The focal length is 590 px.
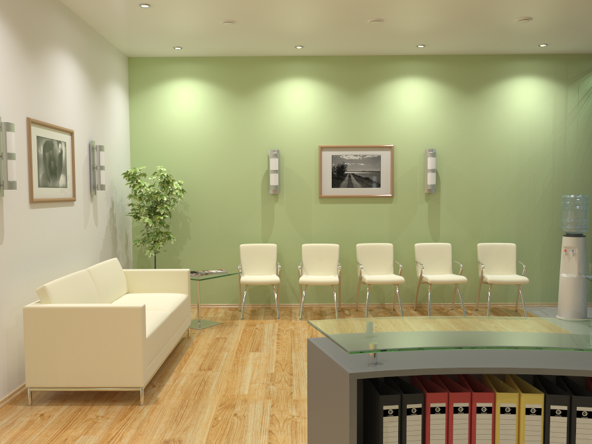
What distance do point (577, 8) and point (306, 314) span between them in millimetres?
4517

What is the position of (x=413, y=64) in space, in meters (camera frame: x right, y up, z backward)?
(1.54, 2.07, -7.81)

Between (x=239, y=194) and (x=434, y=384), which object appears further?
(x=239, y=194)

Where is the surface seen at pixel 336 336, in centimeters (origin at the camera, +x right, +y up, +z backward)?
(12, -34, -173)

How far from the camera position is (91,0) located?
5.48 metres

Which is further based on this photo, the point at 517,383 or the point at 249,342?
the point at 249,342

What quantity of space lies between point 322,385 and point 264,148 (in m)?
6.24

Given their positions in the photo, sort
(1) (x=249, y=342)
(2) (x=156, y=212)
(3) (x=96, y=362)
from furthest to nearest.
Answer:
(2) (x=156, y=212), (1) (x=249, y=342), (3) (x=96, y=362)

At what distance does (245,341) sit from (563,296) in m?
3.87

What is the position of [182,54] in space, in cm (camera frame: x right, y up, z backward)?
(-147, 217, -762)

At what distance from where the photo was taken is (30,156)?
476 cm

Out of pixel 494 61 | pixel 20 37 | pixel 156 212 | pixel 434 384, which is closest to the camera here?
pixel 434 384

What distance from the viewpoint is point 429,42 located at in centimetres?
717

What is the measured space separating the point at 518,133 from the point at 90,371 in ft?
20.2

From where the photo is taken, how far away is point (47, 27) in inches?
204

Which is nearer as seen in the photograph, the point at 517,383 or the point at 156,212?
the point at 517,383

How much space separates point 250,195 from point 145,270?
213 centimetres

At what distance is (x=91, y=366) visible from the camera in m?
4.26

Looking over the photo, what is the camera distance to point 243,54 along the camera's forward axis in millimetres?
7656

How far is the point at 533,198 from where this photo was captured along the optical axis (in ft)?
26.0

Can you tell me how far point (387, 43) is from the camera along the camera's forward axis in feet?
23.6

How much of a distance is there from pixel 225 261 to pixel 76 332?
12.3 ft

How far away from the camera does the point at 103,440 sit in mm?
3681
